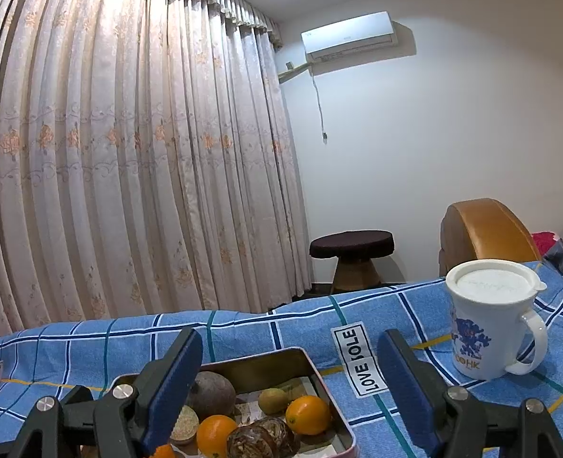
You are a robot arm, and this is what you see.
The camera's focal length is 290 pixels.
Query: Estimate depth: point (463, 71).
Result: Seen from the camera, point (463, 71) lies at a depth of 179.0 cm.
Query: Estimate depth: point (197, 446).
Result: Seen from the camera, point (197, 446) lies at a depth of 17.3 cm.
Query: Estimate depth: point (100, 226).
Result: Seen from the camera, point (100, 226) lies at a depth of 109.2 cm.
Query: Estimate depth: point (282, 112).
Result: Seen from the camera, point (282, 112) lies at a depth of 239.4 cm.
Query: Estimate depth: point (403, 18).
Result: Seen from the camera, point (403, 18) lies at a depth of 191.6 cm.
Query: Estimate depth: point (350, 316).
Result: Seen from the camera, point (350, 316) lies at a depth of 31.1 cm.
